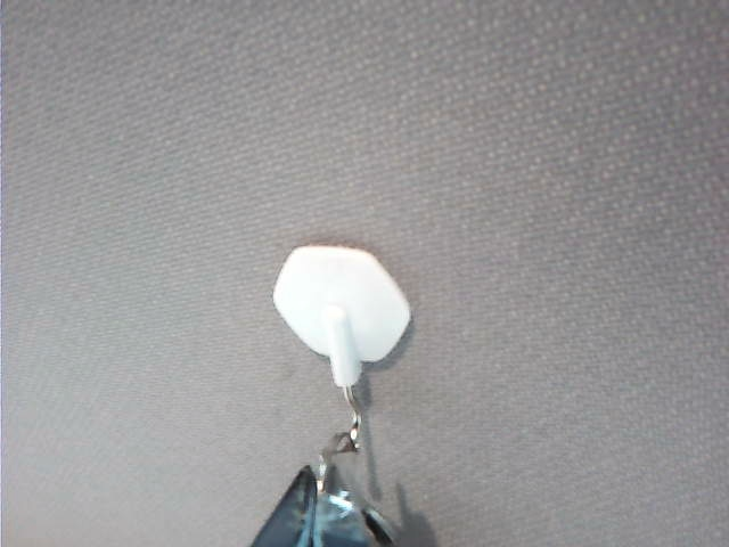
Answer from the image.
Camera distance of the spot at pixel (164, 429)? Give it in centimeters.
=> 16.8 centimeters.
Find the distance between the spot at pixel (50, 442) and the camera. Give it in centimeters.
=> 19.8 centimeters.
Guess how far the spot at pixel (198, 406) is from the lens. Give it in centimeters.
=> 15.5 centimeters.
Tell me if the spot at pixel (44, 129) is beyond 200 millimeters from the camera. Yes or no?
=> No.
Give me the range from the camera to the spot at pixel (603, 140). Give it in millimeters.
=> 80 millimeters.
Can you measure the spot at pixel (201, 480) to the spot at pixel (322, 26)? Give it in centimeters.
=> 15.6 centimeters.
